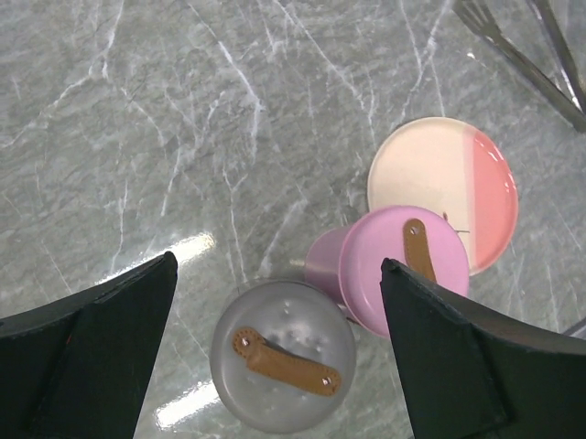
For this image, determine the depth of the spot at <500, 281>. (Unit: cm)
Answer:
46.8 centimeters
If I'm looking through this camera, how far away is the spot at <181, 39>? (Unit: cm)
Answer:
43.7 centimeters
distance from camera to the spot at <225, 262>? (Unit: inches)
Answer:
16.2 inches
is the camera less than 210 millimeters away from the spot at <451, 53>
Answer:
no
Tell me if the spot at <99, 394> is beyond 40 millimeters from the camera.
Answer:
yes
